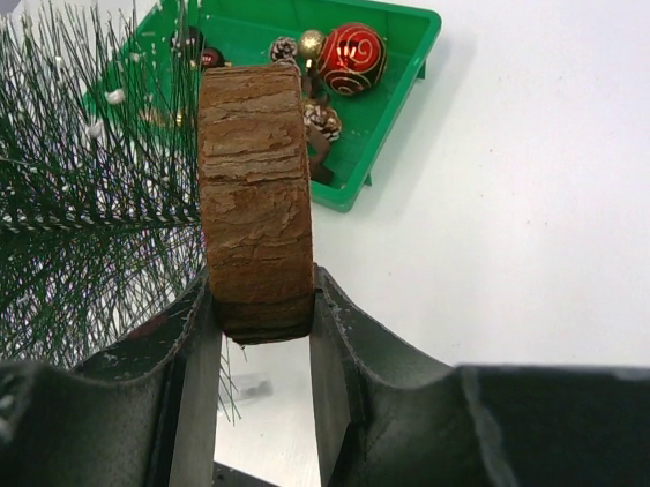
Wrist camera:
The true width of the small dark red bauble near column 353, row 59 is 7.1 cm.
Comparing the pine cone near column 284, row 47 with the small dark red bauble near column 353, row 59, the object at greater depth is the pine cone.
